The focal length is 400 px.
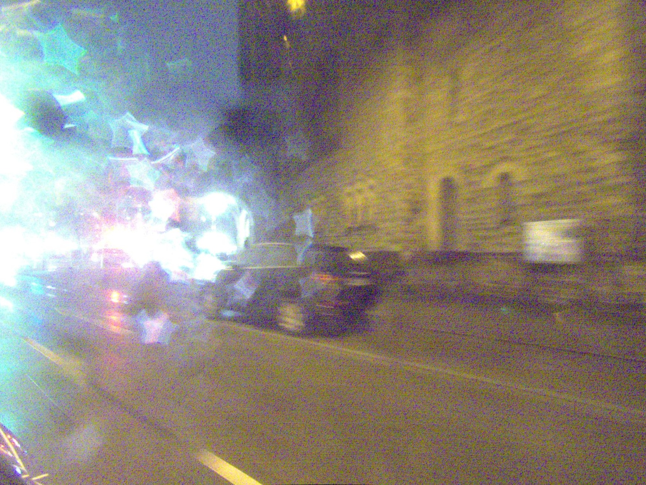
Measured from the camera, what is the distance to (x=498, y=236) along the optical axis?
11.2 meters

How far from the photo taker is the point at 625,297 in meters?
8.13

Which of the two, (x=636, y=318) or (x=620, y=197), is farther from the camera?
(x=620, y=197)

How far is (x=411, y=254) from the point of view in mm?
14061

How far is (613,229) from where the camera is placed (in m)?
8.40

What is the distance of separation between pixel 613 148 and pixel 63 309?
1352 centimetres

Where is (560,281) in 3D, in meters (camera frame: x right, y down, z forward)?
(5.56, 0.89, 9.37)

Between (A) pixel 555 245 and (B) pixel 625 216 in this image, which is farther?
(A) pixel 555 245

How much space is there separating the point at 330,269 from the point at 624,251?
6185 mm

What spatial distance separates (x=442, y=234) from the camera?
1389 cm

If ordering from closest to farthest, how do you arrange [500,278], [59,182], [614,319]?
[614,319], [500,278], [59,182]

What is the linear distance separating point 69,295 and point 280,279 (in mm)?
11051

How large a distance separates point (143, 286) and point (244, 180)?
494 inches

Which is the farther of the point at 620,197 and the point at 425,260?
the point at 425,260

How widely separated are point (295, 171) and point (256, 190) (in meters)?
4.40

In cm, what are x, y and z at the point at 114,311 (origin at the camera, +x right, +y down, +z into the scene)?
(-522, 167, 1017)

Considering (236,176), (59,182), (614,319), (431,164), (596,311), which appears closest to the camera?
(614,319)

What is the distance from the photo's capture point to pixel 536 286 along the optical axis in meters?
9.97

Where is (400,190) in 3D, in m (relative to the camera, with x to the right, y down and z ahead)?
(2.72, -1.78, 14.05)

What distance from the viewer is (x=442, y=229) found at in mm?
13926

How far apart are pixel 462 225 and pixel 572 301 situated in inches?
162

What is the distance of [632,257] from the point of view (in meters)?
8.03

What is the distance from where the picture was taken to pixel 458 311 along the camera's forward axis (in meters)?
8.64
